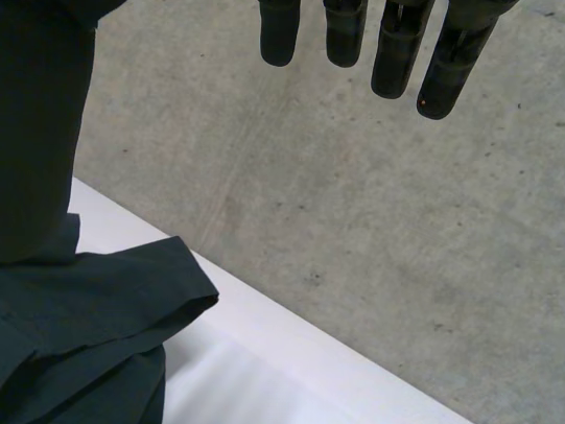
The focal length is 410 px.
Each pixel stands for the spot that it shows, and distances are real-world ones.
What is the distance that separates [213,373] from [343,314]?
0.932ft

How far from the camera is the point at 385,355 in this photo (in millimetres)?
680

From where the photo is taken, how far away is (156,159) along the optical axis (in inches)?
29.21

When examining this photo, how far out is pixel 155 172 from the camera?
74.6cm

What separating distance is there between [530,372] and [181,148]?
0.66 metres

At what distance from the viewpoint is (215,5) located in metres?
0.67

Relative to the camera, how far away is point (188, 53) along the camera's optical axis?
2.288ft

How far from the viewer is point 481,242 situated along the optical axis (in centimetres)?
61.7

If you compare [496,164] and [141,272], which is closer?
[141,272]

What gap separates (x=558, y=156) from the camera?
575 mm

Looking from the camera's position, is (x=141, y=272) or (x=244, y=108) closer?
(x=141, y=272)

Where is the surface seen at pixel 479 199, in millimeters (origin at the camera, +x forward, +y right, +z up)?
(610, 287, 18)

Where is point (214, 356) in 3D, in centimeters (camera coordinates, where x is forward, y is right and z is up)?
(50.0, -8.3, -17.6)

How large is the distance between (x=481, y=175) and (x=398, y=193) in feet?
0.39

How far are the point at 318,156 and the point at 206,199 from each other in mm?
213

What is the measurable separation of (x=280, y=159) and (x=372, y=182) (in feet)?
0.50

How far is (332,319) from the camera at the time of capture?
2.281 ft

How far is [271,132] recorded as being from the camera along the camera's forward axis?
67.9 centimetres

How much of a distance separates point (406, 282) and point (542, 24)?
15.89 inches

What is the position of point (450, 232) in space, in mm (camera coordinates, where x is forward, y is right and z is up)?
(627, 251, -30)
